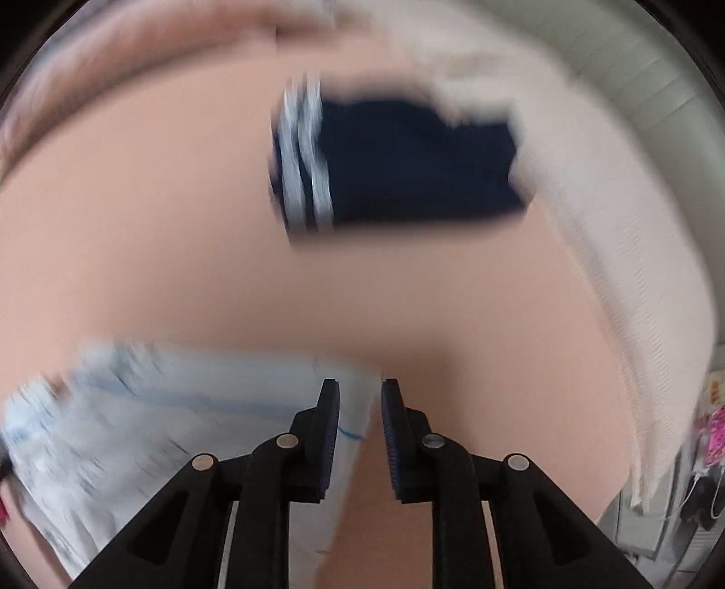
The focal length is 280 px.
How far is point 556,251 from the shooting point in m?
0.251

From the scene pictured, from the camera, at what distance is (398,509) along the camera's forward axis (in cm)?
16.4

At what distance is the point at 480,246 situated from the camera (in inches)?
9.19

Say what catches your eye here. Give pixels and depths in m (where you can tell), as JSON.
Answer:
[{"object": "white knitted blanket", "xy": [611, 226]}, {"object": "folded navy garment", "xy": [408, 167], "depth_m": 0.198}]

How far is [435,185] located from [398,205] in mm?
38

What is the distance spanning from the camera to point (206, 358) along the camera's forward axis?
17.0 centimetres

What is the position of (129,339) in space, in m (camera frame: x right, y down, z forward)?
(-0.185, 0.022, 0.163)

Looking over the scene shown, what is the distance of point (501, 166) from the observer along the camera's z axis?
233mm

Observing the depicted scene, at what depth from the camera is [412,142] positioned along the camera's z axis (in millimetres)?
203

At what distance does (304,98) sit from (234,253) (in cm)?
14.9

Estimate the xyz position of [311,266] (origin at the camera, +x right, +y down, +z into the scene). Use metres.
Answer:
(-0.038, -0.033, 0.203)

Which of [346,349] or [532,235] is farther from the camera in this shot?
[532,235]

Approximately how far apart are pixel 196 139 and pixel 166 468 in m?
0.310

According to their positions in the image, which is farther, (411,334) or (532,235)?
(532,235)

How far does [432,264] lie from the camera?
0.220 meters

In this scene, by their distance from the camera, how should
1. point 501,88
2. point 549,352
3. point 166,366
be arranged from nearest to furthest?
point 166,366, point 549,352, point 501,88

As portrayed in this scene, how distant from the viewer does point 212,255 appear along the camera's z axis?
0.632 feet

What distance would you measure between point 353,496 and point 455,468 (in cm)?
13.6
